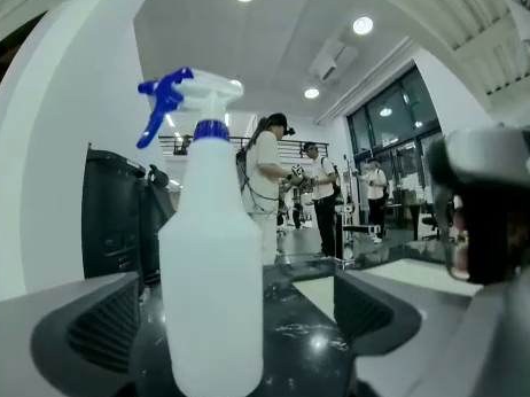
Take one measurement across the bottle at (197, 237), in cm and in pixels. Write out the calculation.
True size ≈ 7.2 cm
Opposite edges: (158, 239), (260, 235)
Size in the image = √((260 − 158)² + (239 − 235)²) = 102 px
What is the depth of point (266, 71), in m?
4.606
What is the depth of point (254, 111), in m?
6.220
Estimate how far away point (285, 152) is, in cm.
599.4
